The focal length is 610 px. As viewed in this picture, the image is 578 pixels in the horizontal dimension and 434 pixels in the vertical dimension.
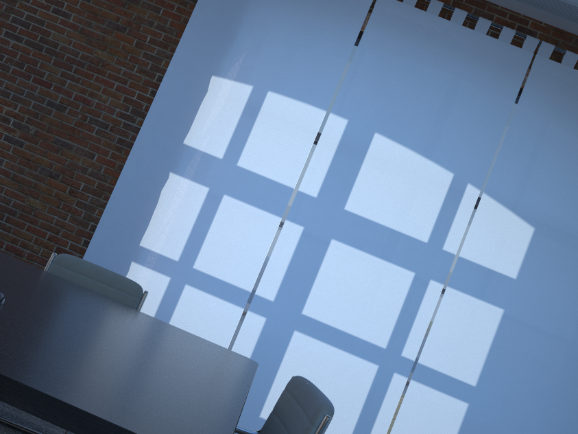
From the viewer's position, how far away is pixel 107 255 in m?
4.69

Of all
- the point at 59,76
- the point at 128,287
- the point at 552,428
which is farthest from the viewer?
the point at 59,76

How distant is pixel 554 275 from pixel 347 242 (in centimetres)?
160

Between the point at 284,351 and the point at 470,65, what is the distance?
2.68 metres

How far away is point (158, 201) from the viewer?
4737 mm

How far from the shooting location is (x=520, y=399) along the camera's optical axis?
15.0 ft

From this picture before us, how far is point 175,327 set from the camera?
3003 millimetres

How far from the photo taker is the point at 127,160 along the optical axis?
4.77m

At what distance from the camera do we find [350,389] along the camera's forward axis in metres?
4.58

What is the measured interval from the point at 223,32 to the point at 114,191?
155cm

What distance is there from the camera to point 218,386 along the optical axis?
2046 millimetres

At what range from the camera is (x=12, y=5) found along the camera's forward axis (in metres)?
5.00

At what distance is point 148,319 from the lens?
2902 millimetres

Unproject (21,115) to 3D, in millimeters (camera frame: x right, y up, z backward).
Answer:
(-2169, 826, -4887)

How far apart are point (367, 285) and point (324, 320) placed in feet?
1.38

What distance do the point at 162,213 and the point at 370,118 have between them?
5.91 feet

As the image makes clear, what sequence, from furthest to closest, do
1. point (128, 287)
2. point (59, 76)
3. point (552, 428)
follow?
point (59, 76)
point (552, 428)
point (128, 287)

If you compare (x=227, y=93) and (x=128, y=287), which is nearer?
(x=128, y=287)

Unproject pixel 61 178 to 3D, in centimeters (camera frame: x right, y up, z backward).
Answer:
(-182, 30, -483)

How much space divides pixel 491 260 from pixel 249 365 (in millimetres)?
2598

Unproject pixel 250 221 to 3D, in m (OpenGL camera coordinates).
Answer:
(-0.30, -0.03, -4.72)

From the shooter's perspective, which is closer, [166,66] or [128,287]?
[128,287]

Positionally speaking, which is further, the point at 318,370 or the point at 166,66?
the point at 166,66
